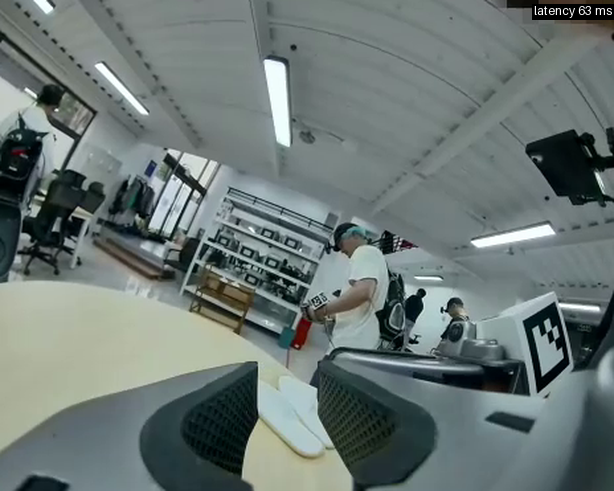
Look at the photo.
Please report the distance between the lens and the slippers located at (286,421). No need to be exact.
Approximately 0.4 meters.

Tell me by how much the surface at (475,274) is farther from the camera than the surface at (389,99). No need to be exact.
Approximately 2.3 meters.

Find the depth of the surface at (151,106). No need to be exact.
Approximately 2.7 meters.

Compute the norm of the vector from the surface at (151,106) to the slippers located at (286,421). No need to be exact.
Approximately 4.8 meters.

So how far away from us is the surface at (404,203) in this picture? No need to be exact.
Approximately 3.3 meters.

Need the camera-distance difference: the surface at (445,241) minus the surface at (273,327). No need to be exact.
Approximately 0.8 meters.

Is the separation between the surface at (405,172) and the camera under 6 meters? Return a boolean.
True

